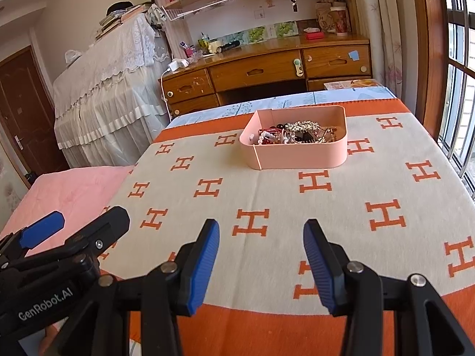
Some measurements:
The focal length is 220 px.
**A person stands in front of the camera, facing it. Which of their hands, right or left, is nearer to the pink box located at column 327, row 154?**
Left.

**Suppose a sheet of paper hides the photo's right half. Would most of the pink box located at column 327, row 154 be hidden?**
Yes.

